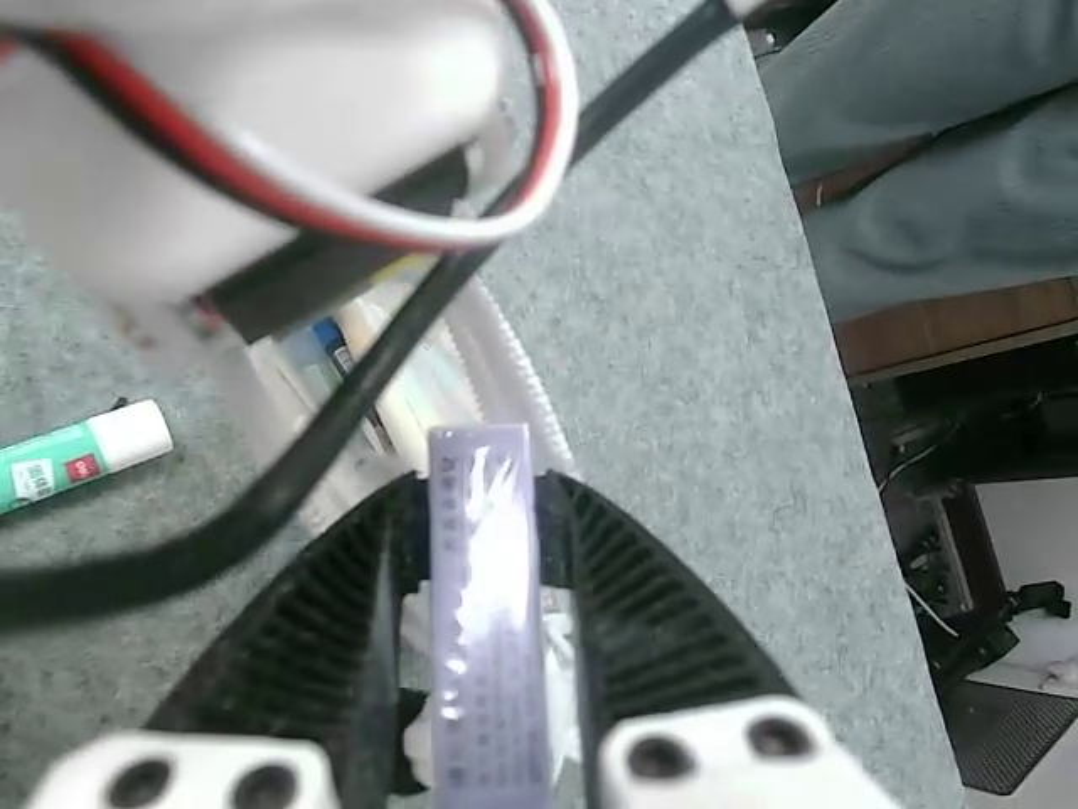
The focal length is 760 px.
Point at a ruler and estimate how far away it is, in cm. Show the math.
Pixel: (485, 641)
Endpoints: (431, 617), (541, 615)
Apparent size = sqrt((541 - 431)^2 + (617 - 615)^2) = 110 px
Actual size: about 1.8 cm
Depth = focal length * actual size / apparent size = 760 * 1.8 / 110 = 12.4 cm
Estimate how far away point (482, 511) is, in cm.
12.6
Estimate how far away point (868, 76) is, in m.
0.77
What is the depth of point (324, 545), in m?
0.11
